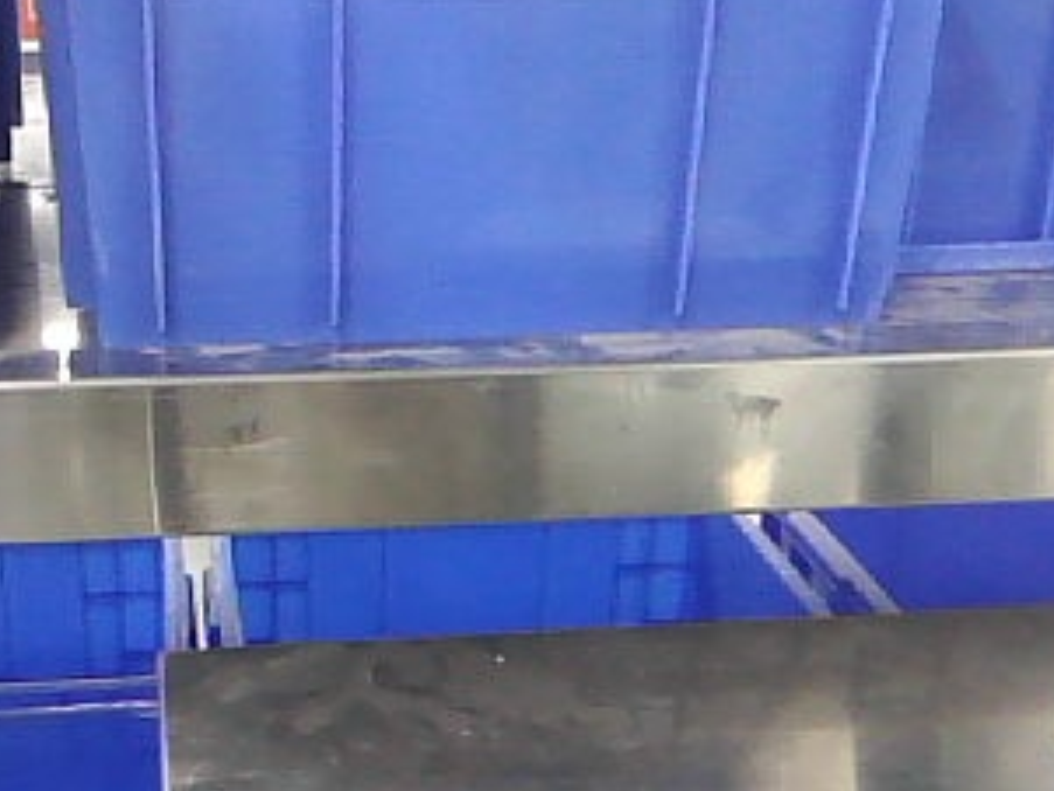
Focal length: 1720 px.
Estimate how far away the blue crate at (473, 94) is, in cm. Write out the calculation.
Actual size ≈ 32.0 cm
Edges: (50, 94), (926, 94)
Size in pixels = 926 - 50 = 876 px
Distance = focal length × actual size / size in pixels = 1720 × 32.0 / 876 = 62.8 cm
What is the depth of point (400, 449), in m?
0.600
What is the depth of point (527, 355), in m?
0.620
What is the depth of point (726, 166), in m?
0.643
